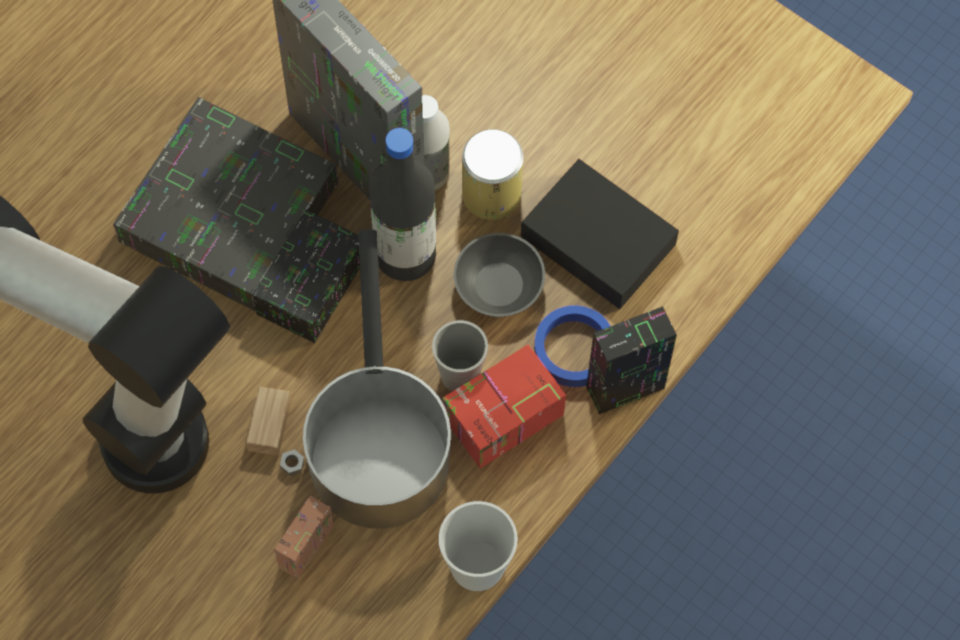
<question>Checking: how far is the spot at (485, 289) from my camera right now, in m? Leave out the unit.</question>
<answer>2.78</answer>
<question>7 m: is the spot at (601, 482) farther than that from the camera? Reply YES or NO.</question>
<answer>NO</answer>
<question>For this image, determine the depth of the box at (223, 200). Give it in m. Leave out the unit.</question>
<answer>2.77</answer>
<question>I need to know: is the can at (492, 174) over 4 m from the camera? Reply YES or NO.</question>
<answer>NO</answer>
